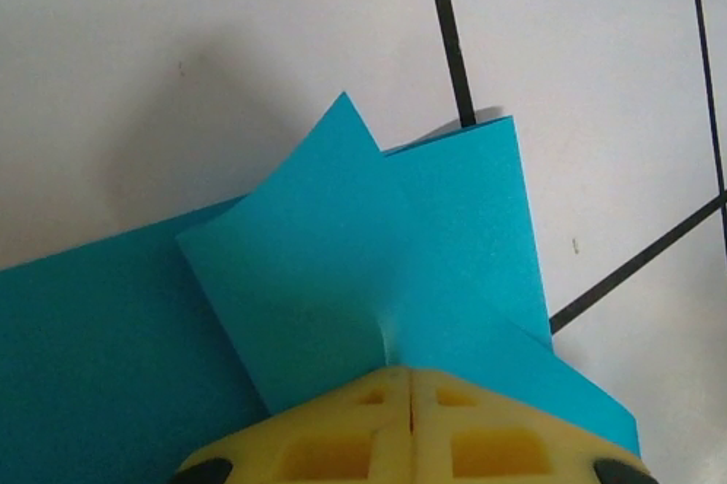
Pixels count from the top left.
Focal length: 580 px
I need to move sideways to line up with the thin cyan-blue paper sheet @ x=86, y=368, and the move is 0.037 metres left.
